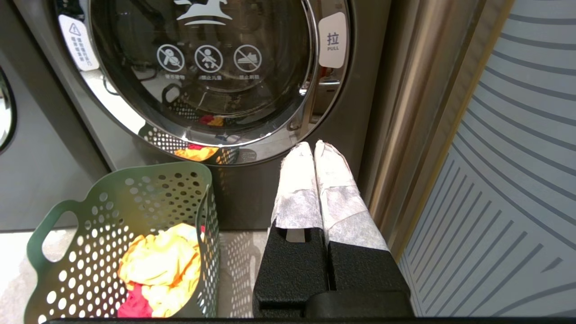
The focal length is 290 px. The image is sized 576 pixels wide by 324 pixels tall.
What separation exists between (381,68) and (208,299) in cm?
57.7

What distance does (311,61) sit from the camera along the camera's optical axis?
52.5 cm

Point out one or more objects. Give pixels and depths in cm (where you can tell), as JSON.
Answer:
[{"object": "basket", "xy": [135, 198], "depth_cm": 70.5}, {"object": "striped panel", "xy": [517, 180]}]

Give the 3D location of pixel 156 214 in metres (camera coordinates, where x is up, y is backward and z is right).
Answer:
(-0.131, -0.750, -0.337)

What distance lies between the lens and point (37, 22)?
50.2 centimetres

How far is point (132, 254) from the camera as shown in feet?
2.328

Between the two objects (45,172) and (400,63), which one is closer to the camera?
(400,63)

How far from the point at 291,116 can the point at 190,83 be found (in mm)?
210

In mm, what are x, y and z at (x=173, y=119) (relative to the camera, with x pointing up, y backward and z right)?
(96, -616, -242)

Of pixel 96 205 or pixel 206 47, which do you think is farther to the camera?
pixel 96 205

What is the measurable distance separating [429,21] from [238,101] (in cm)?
36.8

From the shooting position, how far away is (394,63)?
0.554 m

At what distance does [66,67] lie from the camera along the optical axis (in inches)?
21.63

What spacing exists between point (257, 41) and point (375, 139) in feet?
1.122

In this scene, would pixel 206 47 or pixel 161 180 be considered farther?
pixel 161 180

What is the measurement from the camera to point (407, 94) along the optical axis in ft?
1.781

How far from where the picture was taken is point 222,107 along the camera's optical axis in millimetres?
596

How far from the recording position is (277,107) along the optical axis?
1.961 feet
